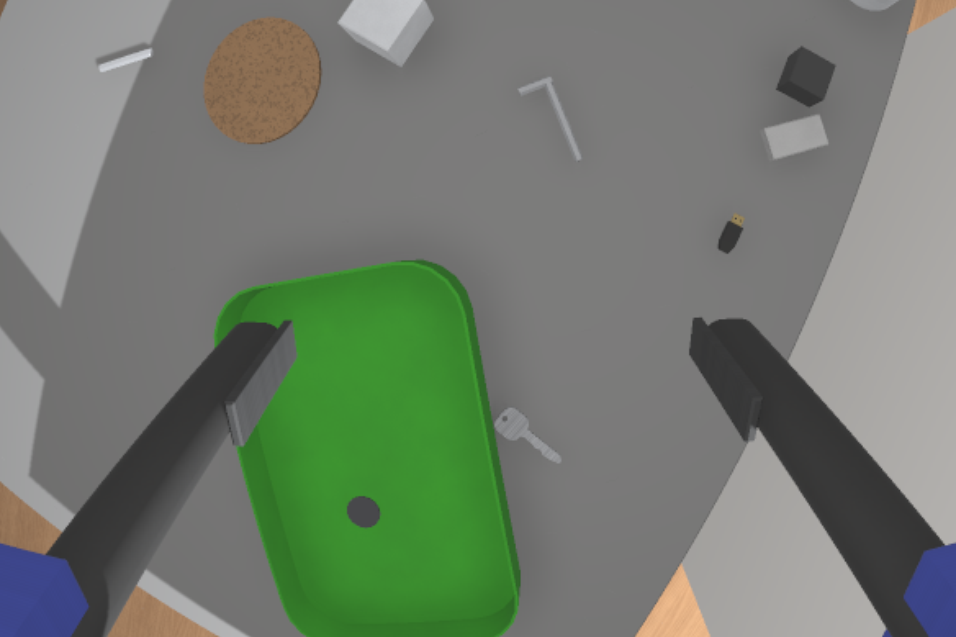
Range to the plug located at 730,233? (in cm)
40.8 cm

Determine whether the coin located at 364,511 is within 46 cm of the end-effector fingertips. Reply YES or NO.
YES

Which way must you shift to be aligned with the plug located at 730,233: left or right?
right

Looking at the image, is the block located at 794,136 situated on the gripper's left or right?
right

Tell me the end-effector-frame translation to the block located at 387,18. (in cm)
left by 6.7 cm, then up by 9.1 cm, then forward by 28.9 cm

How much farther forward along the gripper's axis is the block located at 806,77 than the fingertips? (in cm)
27.0 cm

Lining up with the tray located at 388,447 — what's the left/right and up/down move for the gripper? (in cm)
left by 7.5 cm, then down by 19.9 cm

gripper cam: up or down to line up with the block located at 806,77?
up

